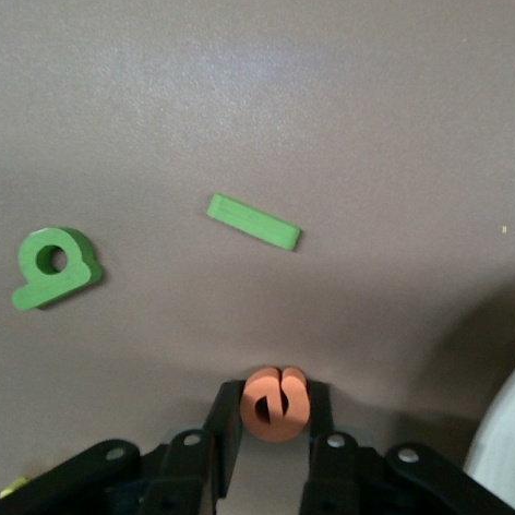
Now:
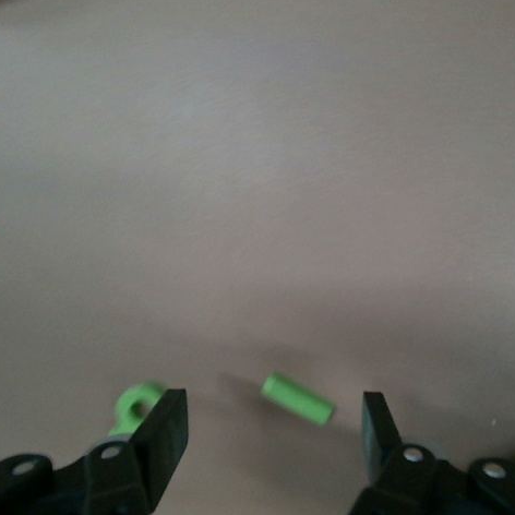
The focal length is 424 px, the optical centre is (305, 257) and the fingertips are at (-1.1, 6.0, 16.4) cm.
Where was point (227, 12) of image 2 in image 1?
out of view
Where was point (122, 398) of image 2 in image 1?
[27, 243]
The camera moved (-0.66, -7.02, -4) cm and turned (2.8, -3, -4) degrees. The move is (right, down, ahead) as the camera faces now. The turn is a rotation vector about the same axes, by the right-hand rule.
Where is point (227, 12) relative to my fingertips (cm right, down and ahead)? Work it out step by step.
Match in image 1: out of view, so can't triangulate
Estimated depth: about 18.5 cm
Right of the camera = (x - centre x) * depth / focal length = (227 - 305) * 18.5 / 424 = -3.4 cm
Down from the camera = (y - centre y) * depth / focal length = (12 - 257) * 18.5 / 424 = -10.7 cm
From the fingertips = (right, down, depth) - fingertips = (-3.4, -10.7, 18.5) - (-1.1, 6.0, 16.4) = (-2.3, -16.7, 2.1) cm
Between the fingers? no
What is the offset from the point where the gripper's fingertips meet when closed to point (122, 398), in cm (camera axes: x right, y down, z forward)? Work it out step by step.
Match in image 1: (27, 243)
Lens distortion: small
With the camera's turn undone = (27, 243) rotated by (-2.8, 3, 4) degrees = (59, 246)
Parallax in y = 246 - 398 = -152 px
Pixels from centre = 246 - 257 = -11 px
Depth = (focal length * move down - pixels from centre * move ahead) / parallax = (424 * (-7.02) - (-11) * (-4)) / (-152) = (-2976.48 - 44) / (-152) = -3020.48 / (-152) = 19.9 cm
Right of the camera = (x - centre x) * depth / focal length = (122 - 305) * 19.9 / 424 = -8.6 cm
Down from the camera = (y - centre y) * depth / focal length = (398 - 257) * 19.9 / 424 = 6.6 cm
From the fingertips = (right, down, depth) - fingertips = (-8.6, 6.6, 19.9) - (-1.1, 6.0, 16.4) = (-7.5, 0.6, 3.5) cm
Between the fingers? no
